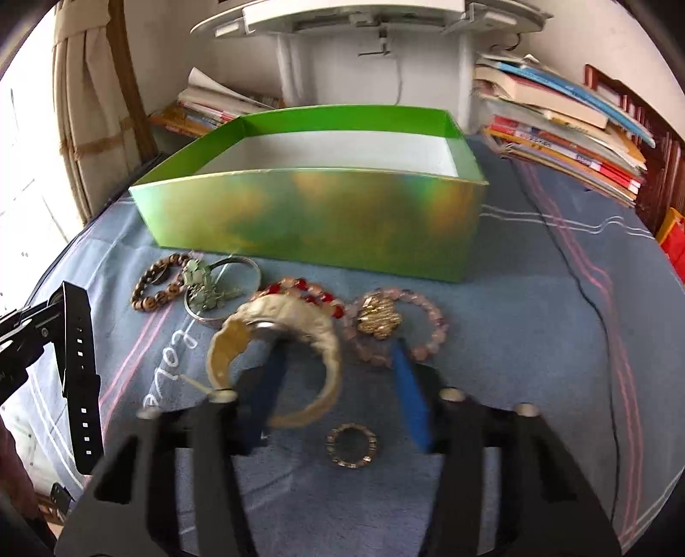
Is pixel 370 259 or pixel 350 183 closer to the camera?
pixel 350 183

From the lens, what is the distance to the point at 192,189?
0.515ft

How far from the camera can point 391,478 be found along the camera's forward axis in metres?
0.09

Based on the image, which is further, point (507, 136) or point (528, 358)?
point (507, 136)

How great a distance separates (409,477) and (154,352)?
172mm

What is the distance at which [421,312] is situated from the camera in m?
0.15

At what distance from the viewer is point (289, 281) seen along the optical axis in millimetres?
175

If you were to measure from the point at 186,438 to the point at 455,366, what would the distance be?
5.05 inches

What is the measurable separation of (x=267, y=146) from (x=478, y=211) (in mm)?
302

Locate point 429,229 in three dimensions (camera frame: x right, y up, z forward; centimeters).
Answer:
(5.0, 2.7, 13.8)

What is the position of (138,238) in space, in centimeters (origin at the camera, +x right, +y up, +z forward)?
(-23.7, 4.7, 24.2)

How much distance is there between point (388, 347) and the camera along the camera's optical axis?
0.14 m

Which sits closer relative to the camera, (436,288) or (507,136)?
(436,288)

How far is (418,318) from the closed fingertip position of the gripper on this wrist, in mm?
52

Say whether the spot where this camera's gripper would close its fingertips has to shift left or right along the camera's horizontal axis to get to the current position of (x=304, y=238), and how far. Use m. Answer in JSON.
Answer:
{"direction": "left", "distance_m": 0.024}

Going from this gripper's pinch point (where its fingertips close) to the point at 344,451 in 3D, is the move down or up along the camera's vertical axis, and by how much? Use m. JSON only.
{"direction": "down", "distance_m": 0.043}

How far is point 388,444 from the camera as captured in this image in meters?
0.10

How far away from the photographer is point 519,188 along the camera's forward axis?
246 millimetres

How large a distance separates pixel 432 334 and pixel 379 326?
0.101 ft

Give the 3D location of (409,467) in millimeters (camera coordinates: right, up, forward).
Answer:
(32, -86, 94)

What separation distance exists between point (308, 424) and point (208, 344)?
0.08 meters

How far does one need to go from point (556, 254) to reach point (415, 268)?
0.14 meters

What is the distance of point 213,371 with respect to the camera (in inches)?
4.60

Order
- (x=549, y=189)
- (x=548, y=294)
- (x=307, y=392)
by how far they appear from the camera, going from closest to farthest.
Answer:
(x=307, y=392)
(x=548, y=294)
(x=549, y=189)

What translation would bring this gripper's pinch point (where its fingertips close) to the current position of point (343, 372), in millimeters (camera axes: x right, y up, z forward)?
(2, -13, 2)

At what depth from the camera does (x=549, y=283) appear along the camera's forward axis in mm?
154

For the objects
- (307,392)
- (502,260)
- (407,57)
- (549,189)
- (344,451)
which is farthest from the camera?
(407,57)
